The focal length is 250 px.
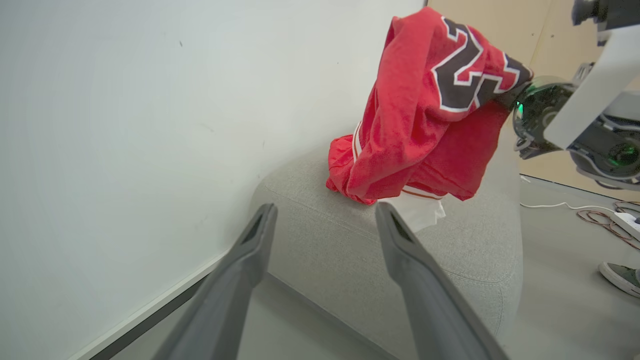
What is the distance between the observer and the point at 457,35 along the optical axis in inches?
6.73

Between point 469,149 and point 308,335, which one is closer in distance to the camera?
point 469,149

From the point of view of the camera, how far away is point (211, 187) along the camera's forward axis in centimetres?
60.4

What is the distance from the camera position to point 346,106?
39.81 inches

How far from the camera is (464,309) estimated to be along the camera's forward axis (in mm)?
58

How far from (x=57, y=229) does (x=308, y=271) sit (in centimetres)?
44.1

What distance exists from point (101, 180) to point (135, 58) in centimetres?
21.7

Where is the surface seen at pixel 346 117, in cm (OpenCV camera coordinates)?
(11.4, -31.2, 104.2)

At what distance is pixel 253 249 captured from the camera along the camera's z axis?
8.2 cm

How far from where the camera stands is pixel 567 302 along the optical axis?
27.32 inches

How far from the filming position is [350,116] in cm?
106.9

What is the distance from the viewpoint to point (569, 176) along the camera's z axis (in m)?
1.241

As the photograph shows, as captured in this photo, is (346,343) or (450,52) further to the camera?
(346,343)

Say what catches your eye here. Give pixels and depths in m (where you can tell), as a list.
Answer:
- seat (380, 259)
- shoe (620, 274)
- jersey (425, 109): 0.166 m

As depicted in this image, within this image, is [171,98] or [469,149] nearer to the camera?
[469,149]

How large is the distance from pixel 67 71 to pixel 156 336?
0.561m

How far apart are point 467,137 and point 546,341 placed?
0.745 metres

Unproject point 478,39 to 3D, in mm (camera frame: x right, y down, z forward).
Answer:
(118, -113, 176)
